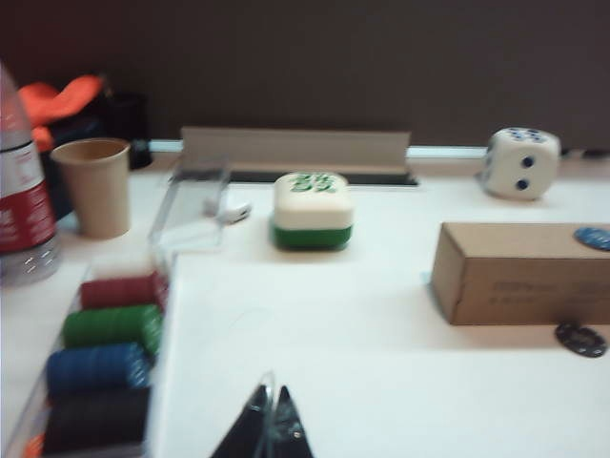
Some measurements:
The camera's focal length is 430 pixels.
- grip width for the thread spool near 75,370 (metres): 0.03
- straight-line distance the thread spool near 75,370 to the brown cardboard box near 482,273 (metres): 0.30
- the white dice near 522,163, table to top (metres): 0.08
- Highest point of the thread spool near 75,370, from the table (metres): 0.04
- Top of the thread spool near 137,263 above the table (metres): 0.04
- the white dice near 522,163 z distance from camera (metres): 0.59
